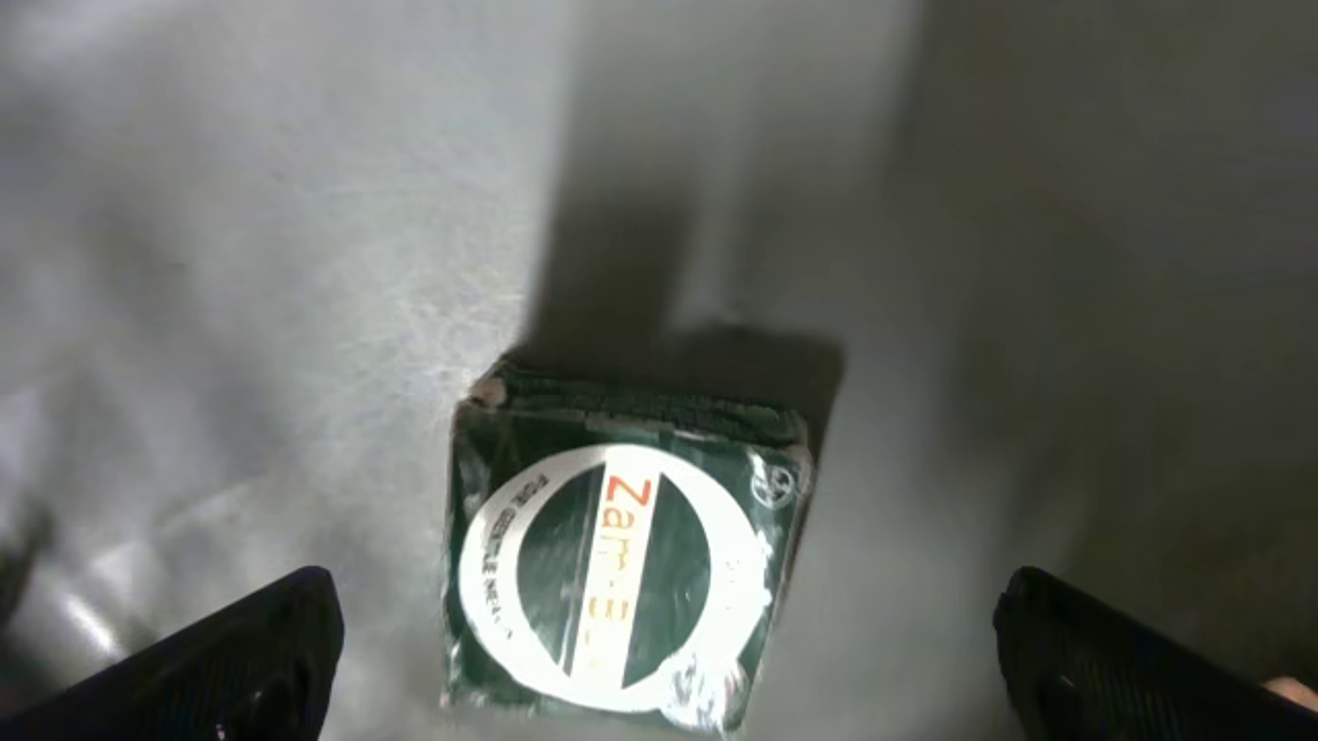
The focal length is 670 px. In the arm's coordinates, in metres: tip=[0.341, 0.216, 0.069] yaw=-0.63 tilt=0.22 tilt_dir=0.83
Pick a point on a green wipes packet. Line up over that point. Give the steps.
Green wipes packet: pixel (629, 492)
Where the gripper would land: (655, 535)
Error right in the picture ~ -0.004 m
Error up in the picture ~ 0.008 m
Picture right, in the arm's axes = (cos(yaw), sin(yaw)) = (cos(-0.63), sin(-0.63)) = (0.808, -0.589)
Picture up, in the arm's axes = (-sin(yaw), cos(yaw)) = (0.589, 0.808)
Move = error right * picture right + error up * picture up = -0.004 * (0.808, -0.589) + 0.008 * (0.589, 0.808) = (0.001, 0.009) m
New position = tip + move = (0.341, 0.216) + (0.001, 0.009) = (0.342, 0.225) m
Length of the move = sqrt(0.001**2 + 0.009**2) = 0.009 m
Lined up to begin with (within 0.02 m)? 0.009 < 0.02, so yes
